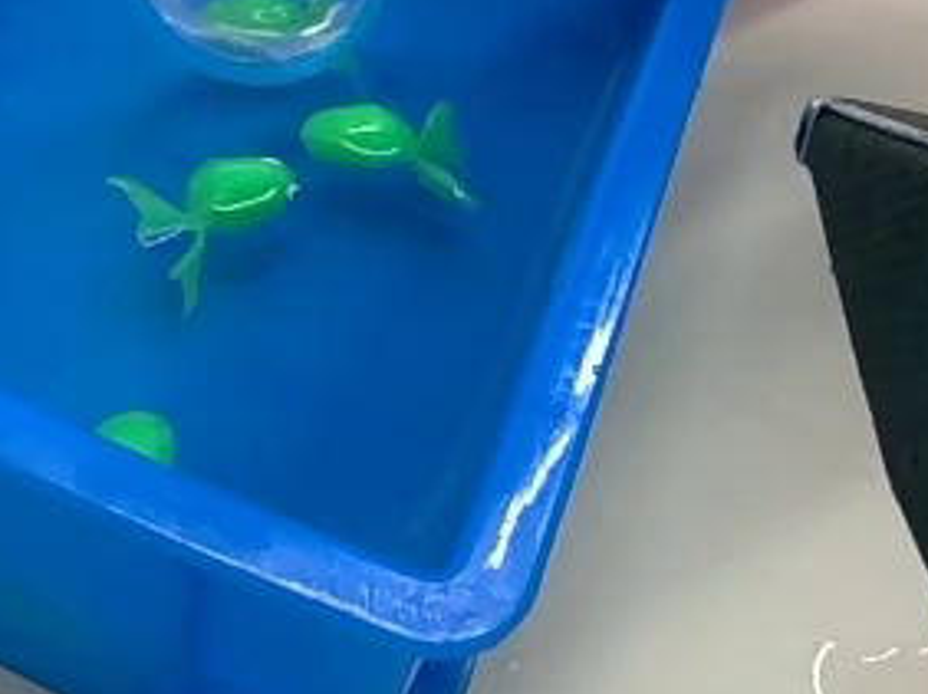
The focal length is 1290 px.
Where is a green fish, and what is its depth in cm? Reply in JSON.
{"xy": [232, 192], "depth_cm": 25.2}
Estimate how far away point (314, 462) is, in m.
0.223
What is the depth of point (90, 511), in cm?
14.5
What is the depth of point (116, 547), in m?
0.155
